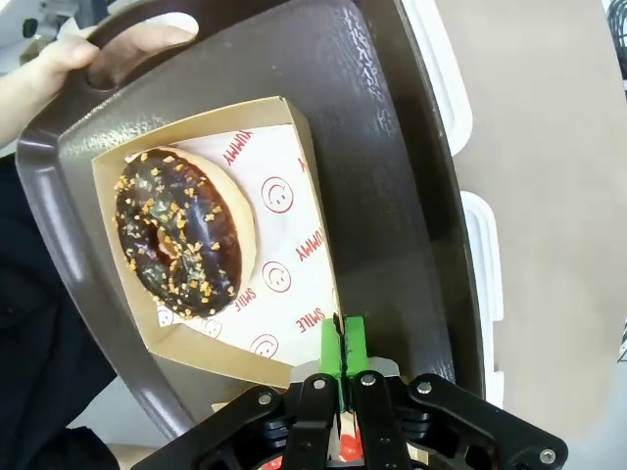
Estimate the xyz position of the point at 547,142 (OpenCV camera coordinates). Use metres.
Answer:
(0.283, -0.117, 0.351)

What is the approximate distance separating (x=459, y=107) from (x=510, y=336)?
329mm

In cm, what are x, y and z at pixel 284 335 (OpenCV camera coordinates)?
(-1.5, 5.2, 18.6)

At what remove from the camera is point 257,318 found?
0.189 meters

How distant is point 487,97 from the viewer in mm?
348

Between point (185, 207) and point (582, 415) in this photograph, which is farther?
point (582, 415)

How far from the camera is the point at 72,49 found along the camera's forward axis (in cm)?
15.3

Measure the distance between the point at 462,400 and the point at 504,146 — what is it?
36.4 centimetres

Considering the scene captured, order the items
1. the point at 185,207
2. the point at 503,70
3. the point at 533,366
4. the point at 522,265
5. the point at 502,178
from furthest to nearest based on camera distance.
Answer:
1. the point at 533,366
2. the point at 522,265
3. the point at 502,178
4. the point at 503,70
5. the point at 185,207

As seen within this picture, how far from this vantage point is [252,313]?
18.9 cm

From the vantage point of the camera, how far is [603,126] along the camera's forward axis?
32.6 centimetres

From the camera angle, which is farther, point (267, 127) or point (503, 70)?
point (503, 70)

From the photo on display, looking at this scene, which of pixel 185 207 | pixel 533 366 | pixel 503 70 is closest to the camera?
pixel 185 207

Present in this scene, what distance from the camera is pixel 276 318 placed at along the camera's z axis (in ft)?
0.607

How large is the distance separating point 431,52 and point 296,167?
0.274 m

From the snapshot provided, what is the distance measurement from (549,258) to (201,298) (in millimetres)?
436

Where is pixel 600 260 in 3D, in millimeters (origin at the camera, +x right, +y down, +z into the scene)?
(408, 31, 385)

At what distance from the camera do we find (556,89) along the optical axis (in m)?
0.326

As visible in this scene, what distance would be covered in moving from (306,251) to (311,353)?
59 mm

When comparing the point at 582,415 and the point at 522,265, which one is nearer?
the point at 522,265

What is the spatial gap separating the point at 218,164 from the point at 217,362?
0.112m

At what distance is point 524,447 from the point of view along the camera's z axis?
0.213ft

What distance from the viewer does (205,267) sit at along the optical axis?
0.513ft
